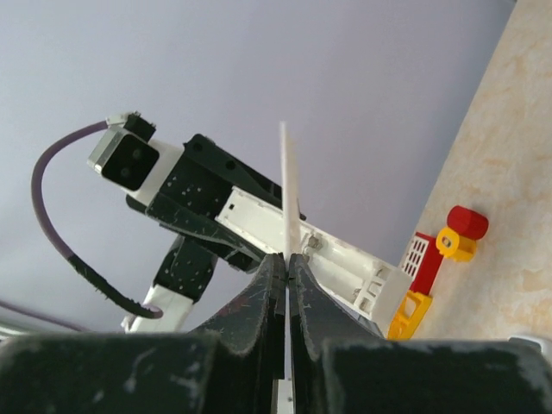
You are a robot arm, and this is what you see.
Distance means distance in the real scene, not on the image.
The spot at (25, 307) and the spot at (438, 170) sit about ninety-four centimetres from each other.
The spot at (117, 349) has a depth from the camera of three centimetres.
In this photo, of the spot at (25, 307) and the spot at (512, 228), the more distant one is the spot at (25, 307).
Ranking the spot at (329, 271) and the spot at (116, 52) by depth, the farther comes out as the spot at (116, 52).
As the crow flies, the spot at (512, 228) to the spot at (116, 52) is seventy-four centimetres.
